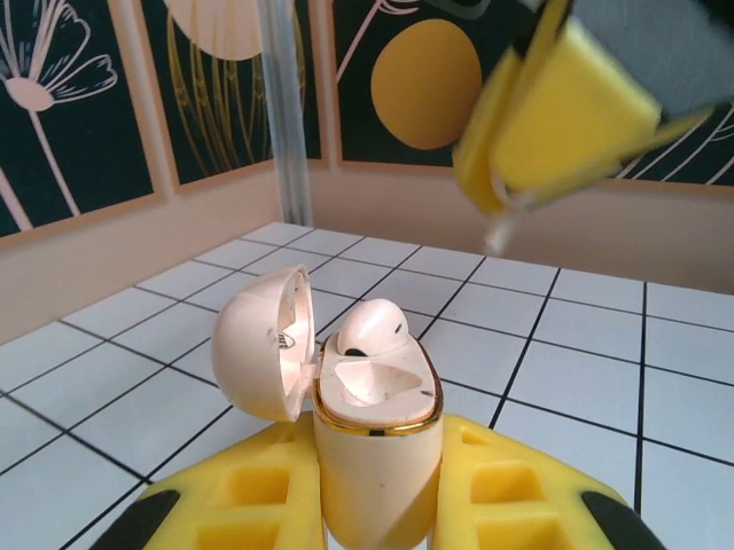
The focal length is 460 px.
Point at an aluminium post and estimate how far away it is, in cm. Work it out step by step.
Location: (286, 108)
Opposite edges: (267, 114), (301, 111)
Span in pixels = sqrt((301 - 267)^2 + (114 - 111)^2) = 34 px
Real span: about 6.0 cm
Depth = focal length * real span / span in pixels = 460 * 6.0 / 34 = 81.2 cm
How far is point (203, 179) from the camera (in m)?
0.689
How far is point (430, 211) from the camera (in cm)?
74.2
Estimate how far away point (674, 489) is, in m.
0.292
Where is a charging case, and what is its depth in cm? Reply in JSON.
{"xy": [374, 446], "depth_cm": 6.6}
